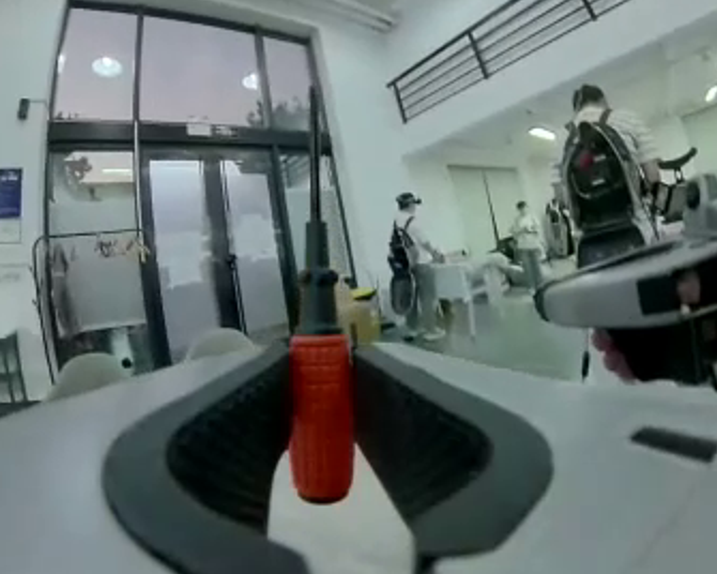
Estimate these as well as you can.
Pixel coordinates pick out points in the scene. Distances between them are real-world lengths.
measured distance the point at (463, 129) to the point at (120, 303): 4.5 m
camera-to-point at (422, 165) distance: 4.6 m
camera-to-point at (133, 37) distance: 2.2 m
